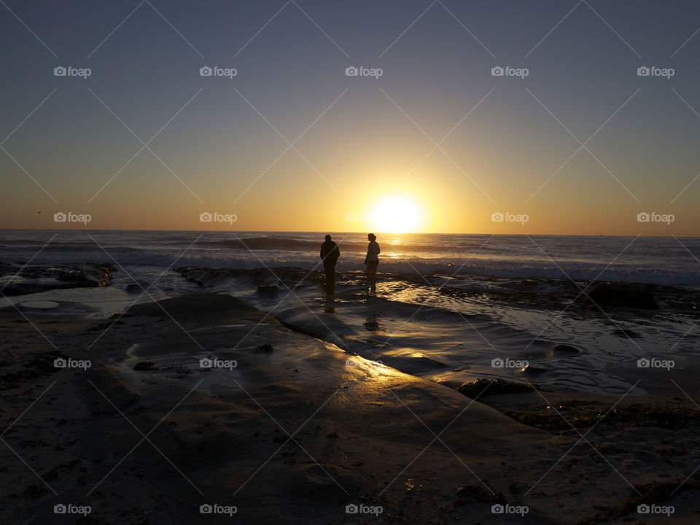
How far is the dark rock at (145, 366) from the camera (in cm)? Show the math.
Edge pixels: (132, 368), (155, 368)
True size ≈ 37.4 cm
Apparent size = 155 - 132 = 23 px
Focal length ≈ 430 px
Depth = focal length · true size / apparent size = 430 · 37.4 / 23 = 699.2 cm
